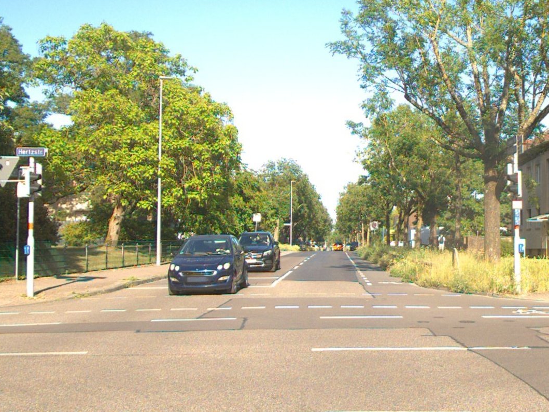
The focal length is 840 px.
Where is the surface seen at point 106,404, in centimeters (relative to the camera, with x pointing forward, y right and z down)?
(771, -151, 170)

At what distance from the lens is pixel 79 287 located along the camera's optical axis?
22.9 meters

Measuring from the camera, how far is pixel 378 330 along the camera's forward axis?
12804 mm

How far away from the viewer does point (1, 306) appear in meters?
19.5

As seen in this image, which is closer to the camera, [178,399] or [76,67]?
[178,399]

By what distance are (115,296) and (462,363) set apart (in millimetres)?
13582

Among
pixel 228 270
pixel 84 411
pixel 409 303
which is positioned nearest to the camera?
pixel 84 411

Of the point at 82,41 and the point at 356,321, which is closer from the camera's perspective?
the point at 356,321

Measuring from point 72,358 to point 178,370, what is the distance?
1935 millimetres

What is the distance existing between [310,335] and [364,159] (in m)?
50.5

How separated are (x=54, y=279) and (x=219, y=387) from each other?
1797 cm

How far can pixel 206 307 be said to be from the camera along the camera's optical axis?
57.1ft

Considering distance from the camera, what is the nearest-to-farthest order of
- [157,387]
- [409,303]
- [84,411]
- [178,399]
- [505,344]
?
[84,411] < [178,399] < [157,387] < [505,344] < [409,303]

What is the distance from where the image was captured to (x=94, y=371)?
9.51 m

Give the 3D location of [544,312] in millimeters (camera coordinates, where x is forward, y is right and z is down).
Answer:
(15756, 5210, 1954)

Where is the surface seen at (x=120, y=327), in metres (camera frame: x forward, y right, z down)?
(14.00, -2.50, 1.90)

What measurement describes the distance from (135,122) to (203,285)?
2386 centimetres

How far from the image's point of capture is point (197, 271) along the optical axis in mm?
21300

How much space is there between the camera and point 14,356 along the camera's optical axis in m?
10.9

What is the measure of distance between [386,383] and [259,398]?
1.37 metres

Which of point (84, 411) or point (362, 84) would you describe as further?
point (362, 84)

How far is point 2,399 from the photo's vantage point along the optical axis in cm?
798

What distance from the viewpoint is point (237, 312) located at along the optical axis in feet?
53.1
